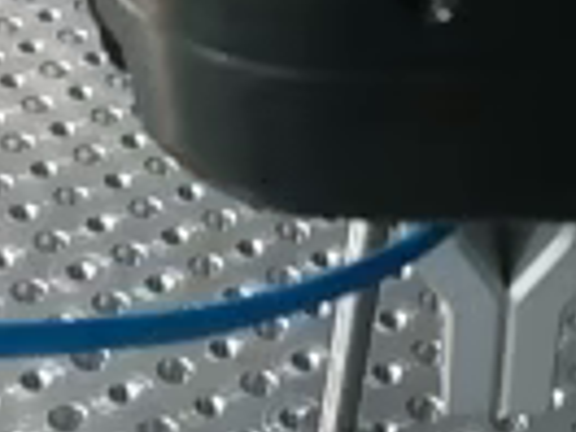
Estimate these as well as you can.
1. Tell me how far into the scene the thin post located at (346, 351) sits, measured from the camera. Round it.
~27 cm
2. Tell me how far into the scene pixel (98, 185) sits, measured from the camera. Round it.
~37 cm
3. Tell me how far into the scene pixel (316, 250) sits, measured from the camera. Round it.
~35 cm
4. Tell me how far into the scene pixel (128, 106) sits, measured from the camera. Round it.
~40 cm
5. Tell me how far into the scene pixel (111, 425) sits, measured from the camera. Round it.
~30 cm
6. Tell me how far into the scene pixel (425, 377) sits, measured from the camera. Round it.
~32 cm
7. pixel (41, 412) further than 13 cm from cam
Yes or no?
Yes
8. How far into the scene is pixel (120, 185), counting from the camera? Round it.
~37 cm
